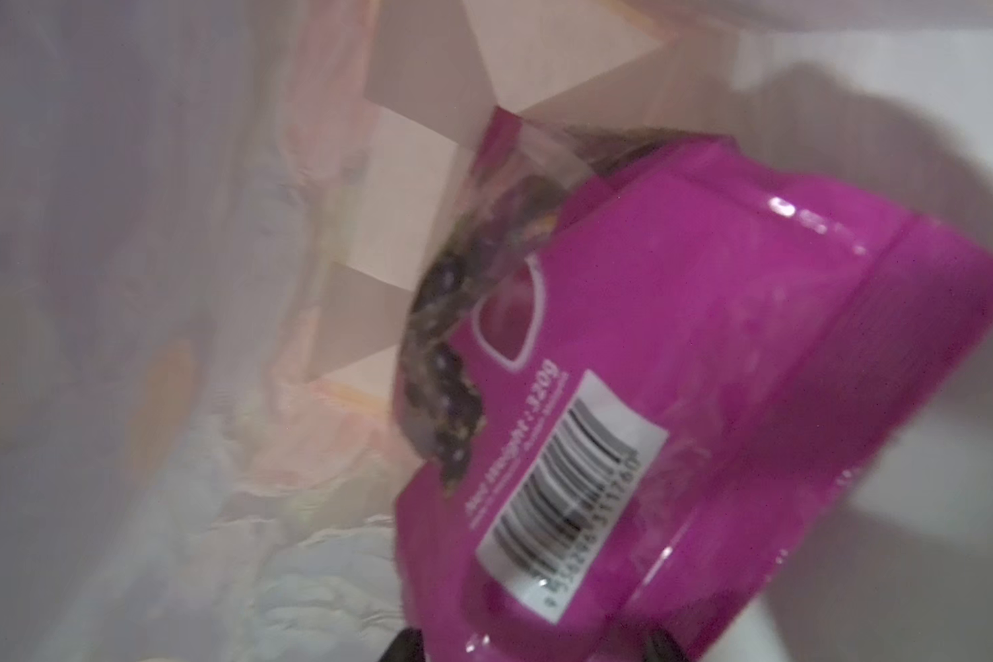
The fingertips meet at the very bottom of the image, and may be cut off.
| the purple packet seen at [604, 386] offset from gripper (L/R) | 0.014 metres to the right |
